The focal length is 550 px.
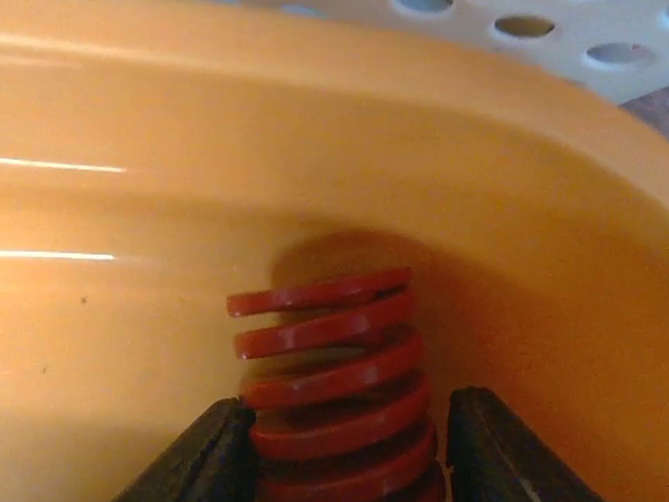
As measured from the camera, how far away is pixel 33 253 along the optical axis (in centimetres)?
9.1

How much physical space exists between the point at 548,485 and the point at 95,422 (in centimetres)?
7.2

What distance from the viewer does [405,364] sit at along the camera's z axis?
8.3 cm

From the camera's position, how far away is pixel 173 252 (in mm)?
92

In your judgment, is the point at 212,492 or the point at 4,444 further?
the point at 4,444

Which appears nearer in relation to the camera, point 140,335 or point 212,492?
point 212,492

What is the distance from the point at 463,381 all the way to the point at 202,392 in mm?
45

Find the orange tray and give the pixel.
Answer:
[57,178]

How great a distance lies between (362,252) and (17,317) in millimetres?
58

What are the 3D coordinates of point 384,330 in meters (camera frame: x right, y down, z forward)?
(0.008, 0.012, 0.085)

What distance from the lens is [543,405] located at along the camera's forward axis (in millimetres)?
85

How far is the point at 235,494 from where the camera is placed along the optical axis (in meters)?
0.081

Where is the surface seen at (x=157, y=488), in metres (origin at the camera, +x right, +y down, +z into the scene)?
(-0.021, 0.028, 0.064)

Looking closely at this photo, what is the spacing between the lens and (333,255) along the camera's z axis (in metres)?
0.089

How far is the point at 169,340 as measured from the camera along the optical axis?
96 mm

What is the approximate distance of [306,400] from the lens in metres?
0.081

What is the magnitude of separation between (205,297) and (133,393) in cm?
2.0
